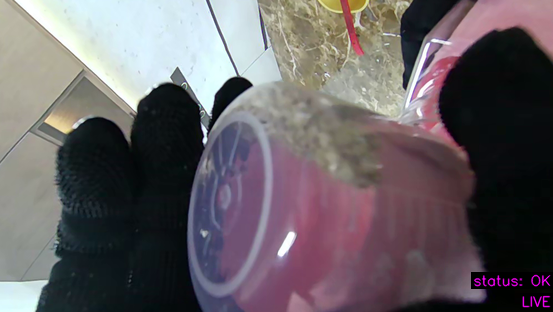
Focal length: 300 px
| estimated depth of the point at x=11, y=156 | 19.2 inches |
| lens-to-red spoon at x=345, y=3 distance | 18.2 inches |
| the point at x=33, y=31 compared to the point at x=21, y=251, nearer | The point at x=33, y=31 |
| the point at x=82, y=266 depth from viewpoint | 3.0 inches |
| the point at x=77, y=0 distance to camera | 17.9 inches |
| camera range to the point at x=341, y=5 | 18.3 inches |
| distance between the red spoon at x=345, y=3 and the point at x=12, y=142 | 23.7 inches |
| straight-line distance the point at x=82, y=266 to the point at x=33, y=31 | 20.9 inches |
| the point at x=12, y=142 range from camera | 18.8 inches |
